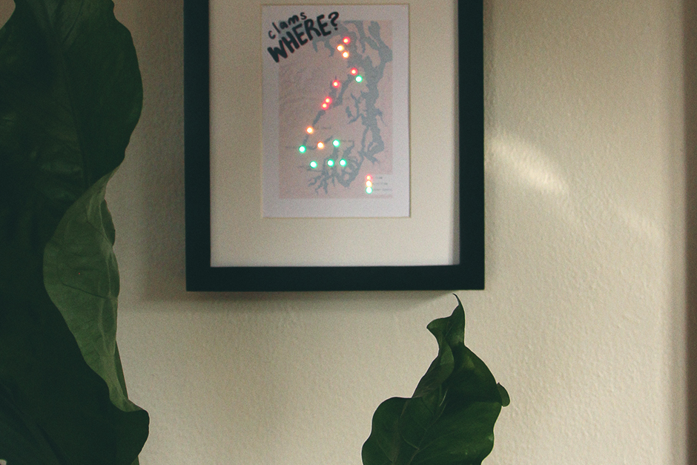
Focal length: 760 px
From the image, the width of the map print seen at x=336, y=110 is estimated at 11.3 cm.
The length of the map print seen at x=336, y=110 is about 16.1 cm.
